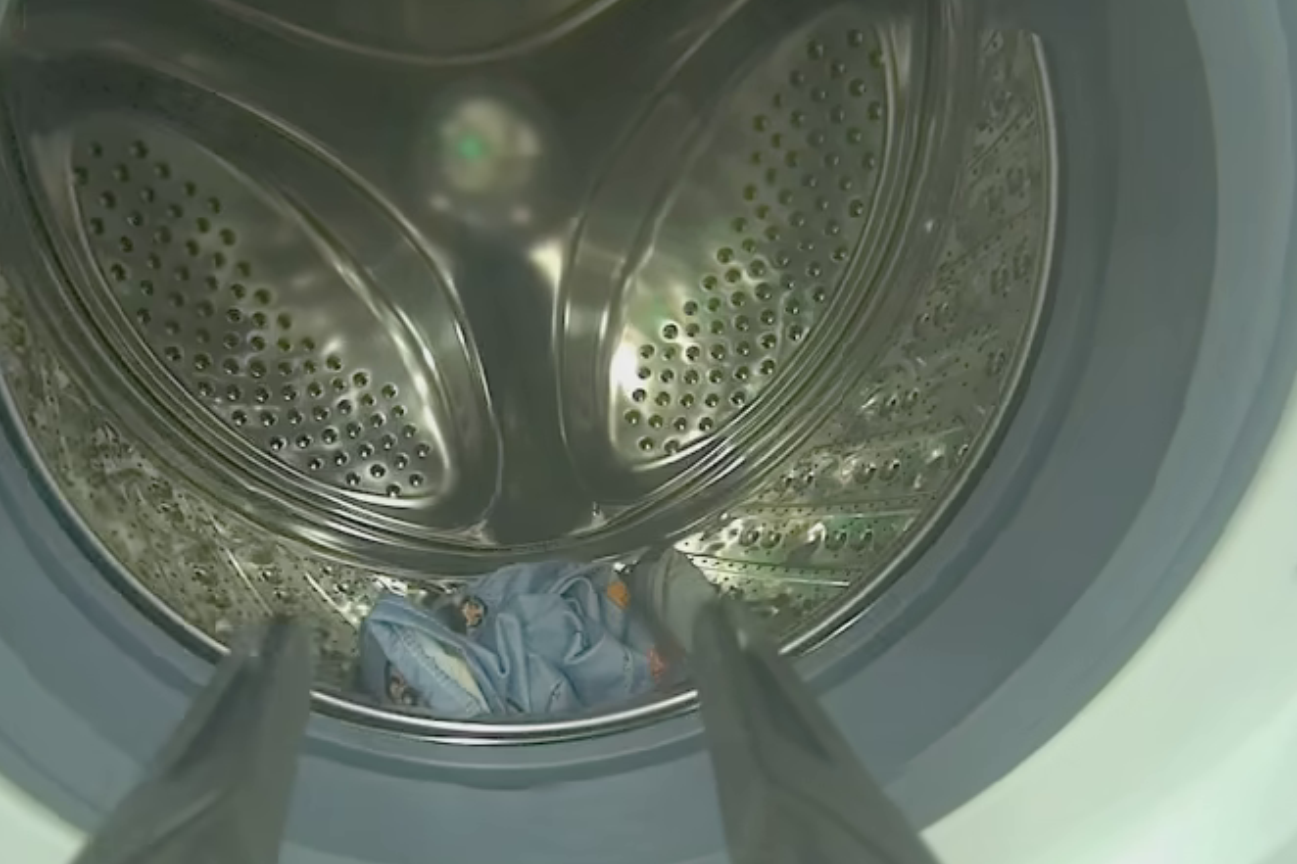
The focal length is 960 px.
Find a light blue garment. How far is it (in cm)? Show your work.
Location: (533, 647)
Edge pixels: (361, 647), (647, 633)
Span in pixels = √((647 - 361)² + (647 - 633)²) = 286 px
Actual span ≈ 12.6 cm
Depth = focal length · actual span / span in pixels = 960 · 12.6 / 286 = 42.3 cm
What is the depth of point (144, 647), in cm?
29.3
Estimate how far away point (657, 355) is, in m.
0.58
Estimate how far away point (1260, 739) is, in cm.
28.0
